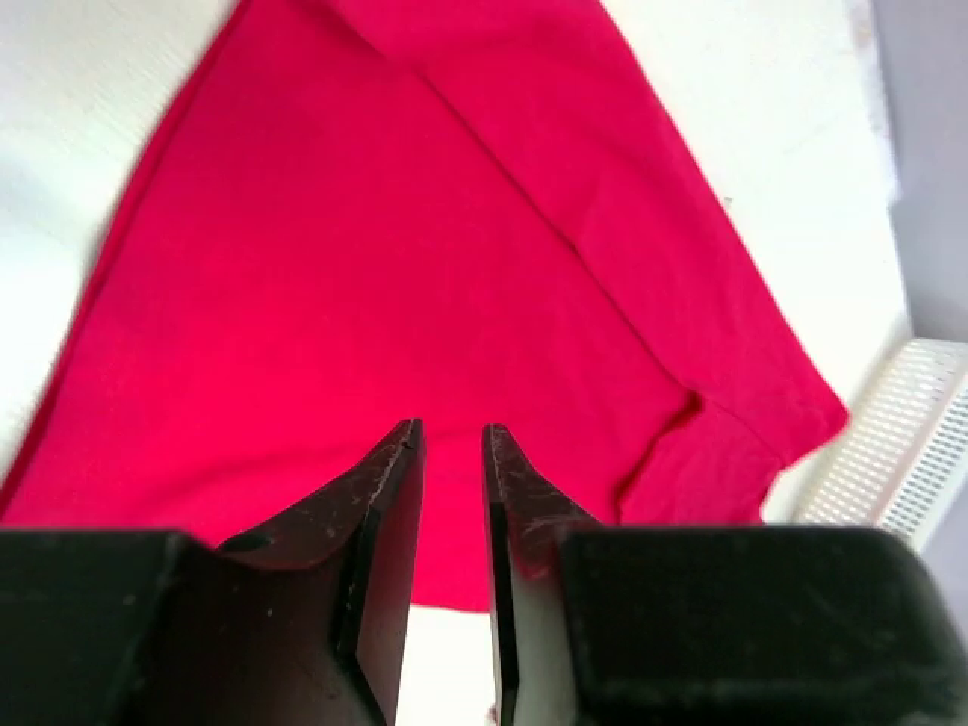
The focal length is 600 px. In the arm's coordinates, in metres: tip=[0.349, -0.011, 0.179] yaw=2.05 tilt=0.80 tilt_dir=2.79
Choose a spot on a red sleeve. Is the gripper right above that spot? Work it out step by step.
Red sleeve: pixel (542, 79)
Where the gripper would land: (253, 305)
Gap right in the image ≈ 0.154 m
Gap up in the image ≈ 0.098 m
Image right, in the arm's axes = (cos(yaw), sin(yaw)) = (cos(2.05), sin(2.05)) = (-0.461, 0.887)
Image up, in the arm's axes = (-sin(yaw), cos(yaw)) = (-0.887, -0.461)
Move = gap right · image right + gap up · image up = 0.154 · (-0.461, 0.887) + 0.098 · (-0.887, -0.461) = (-0.158, 0.091) m
New position = tip + move = (0.349, -0.011) + (-0.158, 0.091) = (0.191, 0.080) m
Distance to move = √((-0.158)² + 0.091²) = 0.182 m
Lined up (within 0.02 m)? 0.182 ≥ 0.02, so no
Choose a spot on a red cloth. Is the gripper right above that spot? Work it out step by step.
Red cloth: pixel (434, 210)
Where the gripper would land: (253, 305)
Gap right in the image ≈ 0.094 m
Gap up in the image ≈ 0.035 m
Image right, in the arm's axes = (cos(yaw), sin(yaw)) = (cos(2.05), sin(2.05)) = (-0.461, 0.887)
Image up, in the arm's axes = (-sin(yaw), cos(yaw)) = (-0.887, -0.461)
Move = gap right · image right + gap up · image up = 0.094 · (-0.461, 0.887) + 0.035 · (-0.887, -0.461) = (-0.074, 0.067) m
New position = tip + move = (0.349, -0.011) + (-0.074, 0.067) = (0.275, 0.056) m
Distance to move = √((-0.074)² + 0.067²) = 0.100 m
Lined up (within 0.02 m)? 0.100 ≥ 0.02, so no
